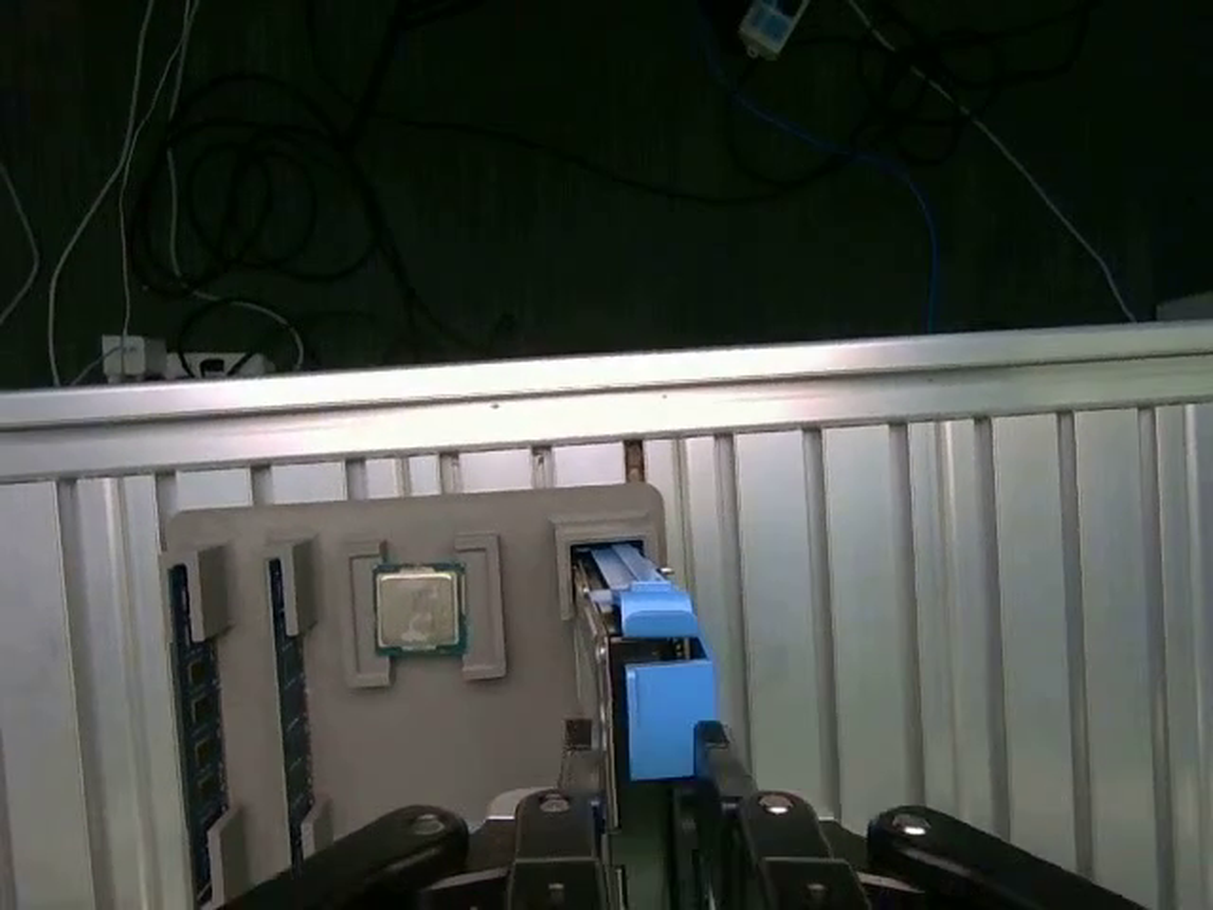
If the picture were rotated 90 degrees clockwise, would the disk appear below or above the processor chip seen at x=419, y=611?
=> below
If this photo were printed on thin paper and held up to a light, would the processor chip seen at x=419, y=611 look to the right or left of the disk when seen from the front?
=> left
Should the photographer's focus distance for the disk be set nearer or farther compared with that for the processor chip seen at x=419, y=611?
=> nearer
